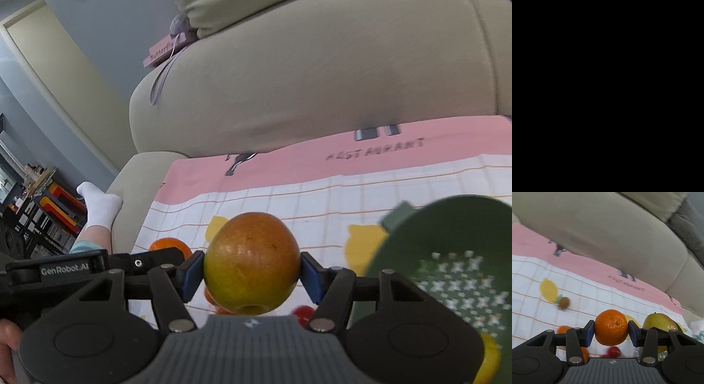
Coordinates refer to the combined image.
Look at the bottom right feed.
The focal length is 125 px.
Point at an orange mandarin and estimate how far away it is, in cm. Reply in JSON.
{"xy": [611, 327], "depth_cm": 12.8}
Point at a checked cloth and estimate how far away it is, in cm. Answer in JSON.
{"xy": [520, 275], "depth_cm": 24.5}
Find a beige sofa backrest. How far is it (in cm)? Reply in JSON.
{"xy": [603, 236], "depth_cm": 42.4}
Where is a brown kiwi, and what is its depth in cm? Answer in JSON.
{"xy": [564, 302], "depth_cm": 26.0}
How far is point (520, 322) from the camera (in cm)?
19.6
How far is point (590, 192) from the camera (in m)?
0.33
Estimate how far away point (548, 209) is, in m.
0.32
